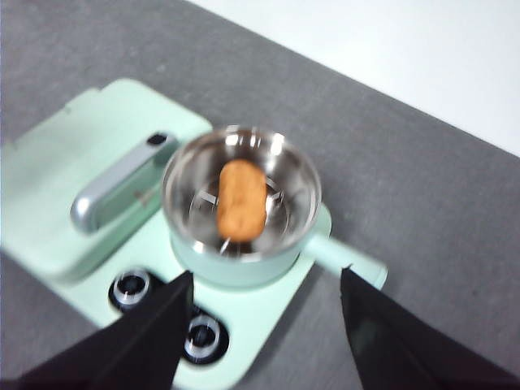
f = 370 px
Prompt: gripper aperture needed for the orange-brown potato?
Response: 0.046 metres.

Prompt: What's the z-distance of the orange-brown potato from the camera?
Response: 0.358 metres.

